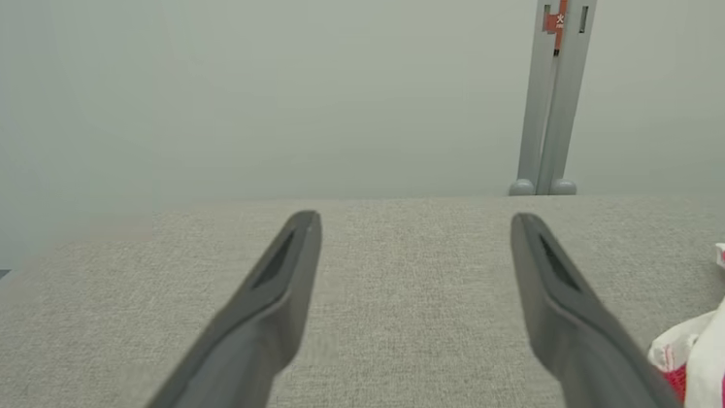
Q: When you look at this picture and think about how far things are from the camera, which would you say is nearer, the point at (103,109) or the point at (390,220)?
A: the point at (390,220)
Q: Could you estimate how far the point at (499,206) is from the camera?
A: about 42.5 centimetres
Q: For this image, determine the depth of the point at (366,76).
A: about 68.0 centimetres
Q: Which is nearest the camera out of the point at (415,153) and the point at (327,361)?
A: the point at (327,361)
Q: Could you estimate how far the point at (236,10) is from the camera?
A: about 64.8 centimetres
